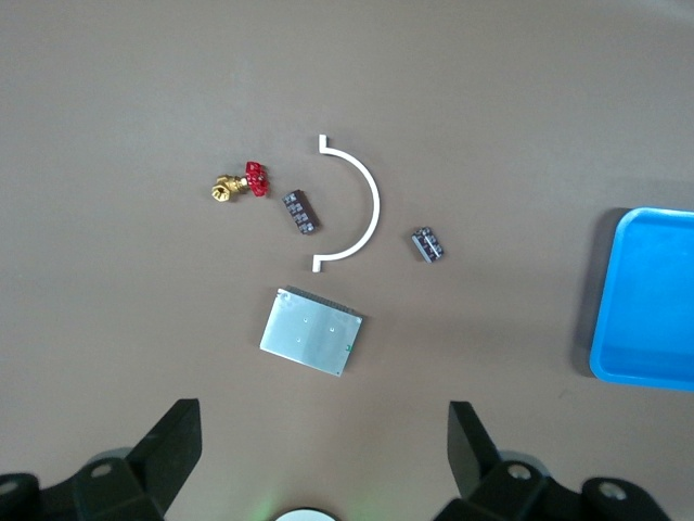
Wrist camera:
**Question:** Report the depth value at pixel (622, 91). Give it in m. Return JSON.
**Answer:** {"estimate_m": 0.592}

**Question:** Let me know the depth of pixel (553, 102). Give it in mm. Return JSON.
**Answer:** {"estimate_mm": 597}

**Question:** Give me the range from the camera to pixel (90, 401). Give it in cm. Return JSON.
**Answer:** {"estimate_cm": 69.3}

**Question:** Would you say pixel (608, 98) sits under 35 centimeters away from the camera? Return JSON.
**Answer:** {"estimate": false}

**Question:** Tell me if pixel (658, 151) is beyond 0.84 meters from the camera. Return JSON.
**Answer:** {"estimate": false}

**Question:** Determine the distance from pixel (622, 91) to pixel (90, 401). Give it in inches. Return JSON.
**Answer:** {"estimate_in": 37.5}

